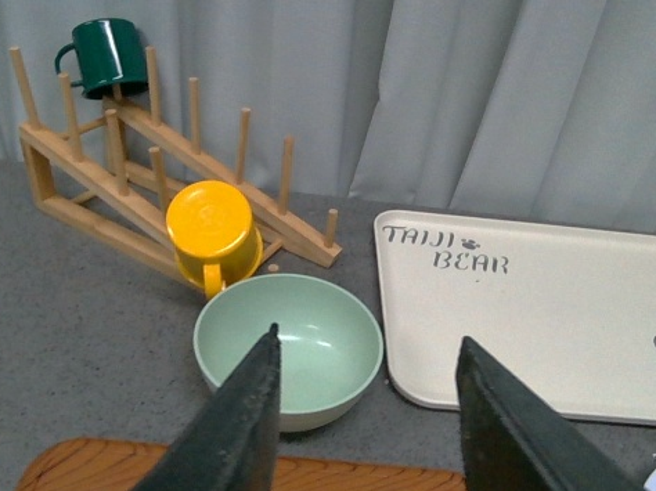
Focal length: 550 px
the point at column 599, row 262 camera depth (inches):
25.6
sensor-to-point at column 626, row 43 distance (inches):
22.8
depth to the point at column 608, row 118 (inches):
24.5
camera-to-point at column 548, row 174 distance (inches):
26.3
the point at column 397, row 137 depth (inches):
24.9
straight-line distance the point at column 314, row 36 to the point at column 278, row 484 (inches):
17.0
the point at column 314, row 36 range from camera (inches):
22.6
